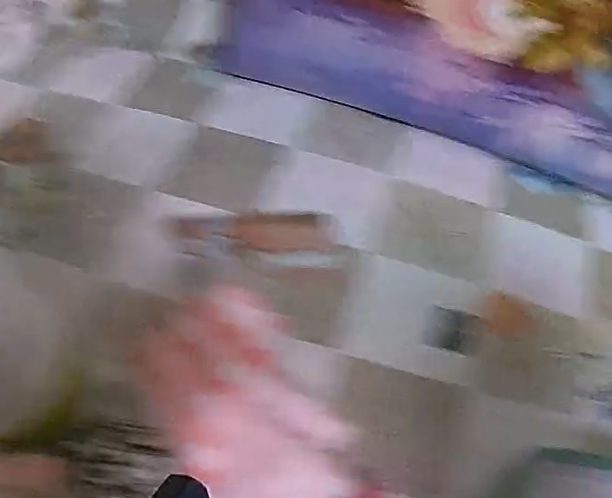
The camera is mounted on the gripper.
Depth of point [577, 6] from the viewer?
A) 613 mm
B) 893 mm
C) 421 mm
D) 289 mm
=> D)
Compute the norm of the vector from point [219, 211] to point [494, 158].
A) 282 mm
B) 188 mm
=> B)
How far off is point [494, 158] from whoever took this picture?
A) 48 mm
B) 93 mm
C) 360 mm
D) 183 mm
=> C)
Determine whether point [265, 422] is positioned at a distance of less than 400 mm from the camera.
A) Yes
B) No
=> A)
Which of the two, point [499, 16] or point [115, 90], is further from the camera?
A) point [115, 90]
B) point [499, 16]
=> A)
